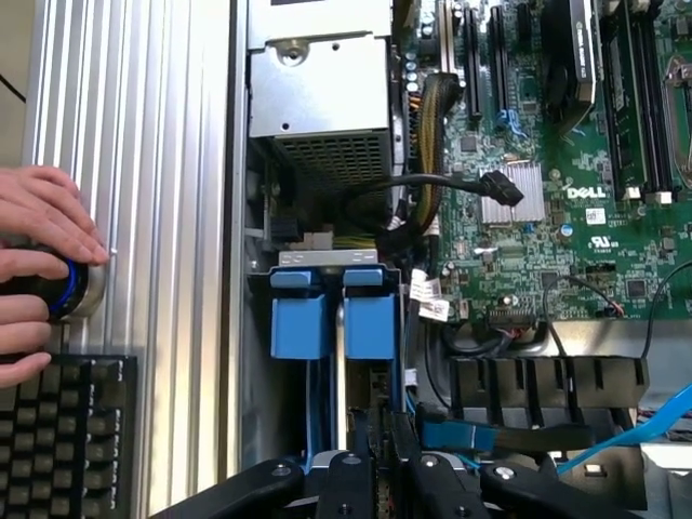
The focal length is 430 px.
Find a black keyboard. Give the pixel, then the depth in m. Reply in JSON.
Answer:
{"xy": [65, 434], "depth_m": 0.321}

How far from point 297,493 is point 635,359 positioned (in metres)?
0.208

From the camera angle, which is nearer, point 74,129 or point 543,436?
point 543,436

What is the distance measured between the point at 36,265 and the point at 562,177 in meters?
0.397

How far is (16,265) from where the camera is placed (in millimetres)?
296

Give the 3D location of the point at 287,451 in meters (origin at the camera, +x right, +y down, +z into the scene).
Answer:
(-0.032, 0.104, 0.235)

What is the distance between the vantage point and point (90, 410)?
0.330 m

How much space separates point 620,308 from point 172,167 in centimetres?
37.6

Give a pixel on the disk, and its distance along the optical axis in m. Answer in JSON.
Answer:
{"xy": [341, 378], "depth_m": 0.188}

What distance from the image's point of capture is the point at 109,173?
39.2 centimetres

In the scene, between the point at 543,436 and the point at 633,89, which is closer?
the point at 543,436

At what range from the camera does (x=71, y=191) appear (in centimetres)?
35.9

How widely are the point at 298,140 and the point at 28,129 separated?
0.364 metres

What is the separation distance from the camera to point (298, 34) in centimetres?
19.4

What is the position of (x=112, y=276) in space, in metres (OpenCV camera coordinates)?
(-0.208, 0.011, 0.379)

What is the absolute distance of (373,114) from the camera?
186 mm

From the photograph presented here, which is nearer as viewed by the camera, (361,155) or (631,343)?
(361,155)

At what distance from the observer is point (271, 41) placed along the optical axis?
0.639 ft

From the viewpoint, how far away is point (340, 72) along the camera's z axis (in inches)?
7.50
